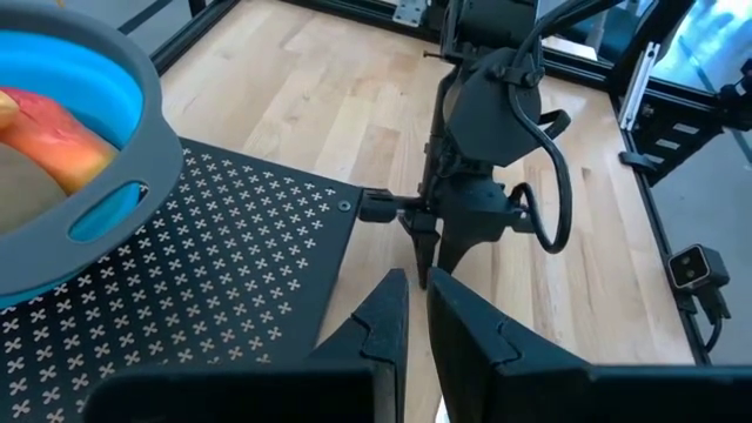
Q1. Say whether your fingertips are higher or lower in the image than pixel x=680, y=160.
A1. lower

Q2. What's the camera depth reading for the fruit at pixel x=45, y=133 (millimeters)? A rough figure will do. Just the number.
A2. 198

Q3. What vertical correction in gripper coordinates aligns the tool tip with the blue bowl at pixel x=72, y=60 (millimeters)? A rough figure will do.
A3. up: 66

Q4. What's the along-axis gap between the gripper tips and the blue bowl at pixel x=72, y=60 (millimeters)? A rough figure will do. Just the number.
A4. 155

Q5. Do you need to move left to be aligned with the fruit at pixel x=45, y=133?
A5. yes

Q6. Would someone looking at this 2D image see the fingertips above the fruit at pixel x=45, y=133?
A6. no

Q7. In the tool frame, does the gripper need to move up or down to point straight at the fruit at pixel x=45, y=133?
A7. up

